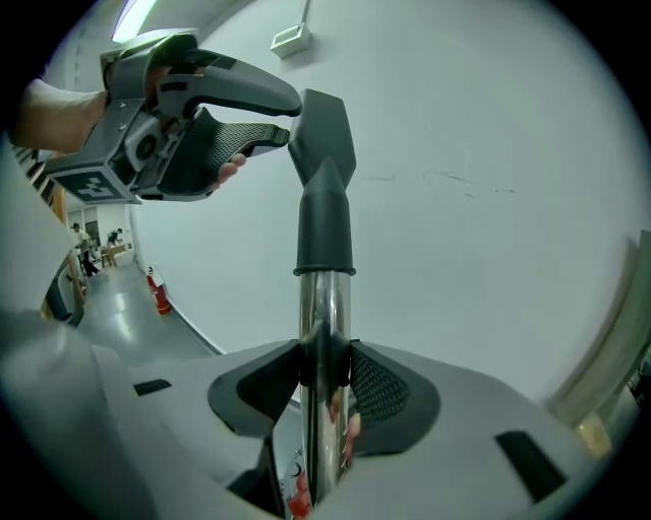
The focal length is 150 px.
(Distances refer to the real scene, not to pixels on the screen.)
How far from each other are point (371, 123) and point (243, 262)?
455 mm

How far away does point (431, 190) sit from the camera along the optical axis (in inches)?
8.26

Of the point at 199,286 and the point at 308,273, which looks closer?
the point at 308,273

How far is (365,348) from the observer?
0.086 metres

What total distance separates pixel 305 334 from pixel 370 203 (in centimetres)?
23.7

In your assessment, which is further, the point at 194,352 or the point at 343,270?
the point at 194,352

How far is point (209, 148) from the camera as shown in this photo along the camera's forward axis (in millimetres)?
99

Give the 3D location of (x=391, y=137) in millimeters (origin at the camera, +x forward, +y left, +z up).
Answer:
(209, -112, 210)

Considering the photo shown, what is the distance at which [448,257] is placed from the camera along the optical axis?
0.224 metres

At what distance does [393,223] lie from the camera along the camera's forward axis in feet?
0.816

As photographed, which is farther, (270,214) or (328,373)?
(270,214)

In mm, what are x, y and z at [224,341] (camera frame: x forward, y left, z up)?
(634, 506, -406)

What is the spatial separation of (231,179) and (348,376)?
495 mm

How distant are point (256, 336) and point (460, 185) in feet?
2.213

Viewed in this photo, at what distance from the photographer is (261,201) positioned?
13.33 inches

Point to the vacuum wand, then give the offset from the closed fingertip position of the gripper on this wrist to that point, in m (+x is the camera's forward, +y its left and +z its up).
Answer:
(322,346), offset (-0.018, -0.005, -0.001)

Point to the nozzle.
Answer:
(324, 152)

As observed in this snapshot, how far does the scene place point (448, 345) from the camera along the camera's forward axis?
25.5 centimetres

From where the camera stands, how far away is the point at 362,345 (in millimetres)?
91
